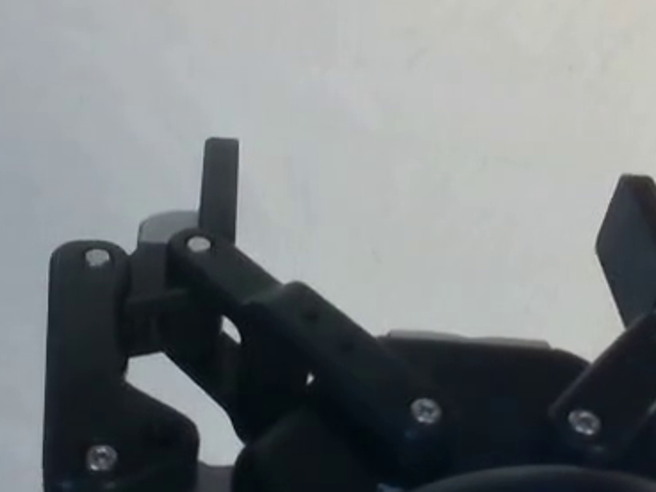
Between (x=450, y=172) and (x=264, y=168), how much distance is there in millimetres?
104

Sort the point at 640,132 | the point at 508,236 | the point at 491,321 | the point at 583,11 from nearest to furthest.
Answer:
the point at 583,11, the point at 640,132, the point at 508,236, the point at 491,321

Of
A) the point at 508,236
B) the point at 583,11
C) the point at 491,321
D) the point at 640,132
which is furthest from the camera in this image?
the point at 491,321

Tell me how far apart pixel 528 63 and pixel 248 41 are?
14.6 cm

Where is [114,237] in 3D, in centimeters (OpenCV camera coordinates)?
(-12.5, -0.5, 63.3)

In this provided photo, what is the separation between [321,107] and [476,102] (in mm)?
83

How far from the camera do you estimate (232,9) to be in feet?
1.804

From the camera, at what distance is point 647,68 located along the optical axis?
584 mm

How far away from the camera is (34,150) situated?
1.951 ft

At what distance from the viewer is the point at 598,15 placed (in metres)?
0.564

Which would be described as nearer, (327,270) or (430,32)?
(430,32)

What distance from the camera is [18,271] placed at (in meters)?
0.646

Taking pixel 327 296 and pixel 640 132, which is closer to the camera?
pixel 640 132

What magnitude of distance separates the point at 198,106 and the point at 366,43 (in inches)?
3.71

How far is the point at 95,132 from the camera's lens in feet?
1.934

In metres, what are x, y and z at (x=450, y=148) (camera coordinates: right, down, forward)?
(0.067, -0.053, 0.607)

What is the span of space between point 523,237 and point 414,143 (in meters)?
0.096

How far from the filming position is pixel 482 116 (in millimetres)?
596

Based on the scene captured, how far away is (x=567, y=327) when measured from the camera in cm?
69.6

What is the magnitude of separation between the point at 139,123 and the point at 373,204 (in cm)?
14.0

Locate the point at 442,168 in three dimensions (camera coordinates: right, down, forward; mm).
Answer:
(64, -43, 615)

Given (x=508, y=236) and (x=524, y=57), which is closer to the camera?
(x=524, y=57)

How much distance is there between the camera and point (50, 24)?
1.804 ft
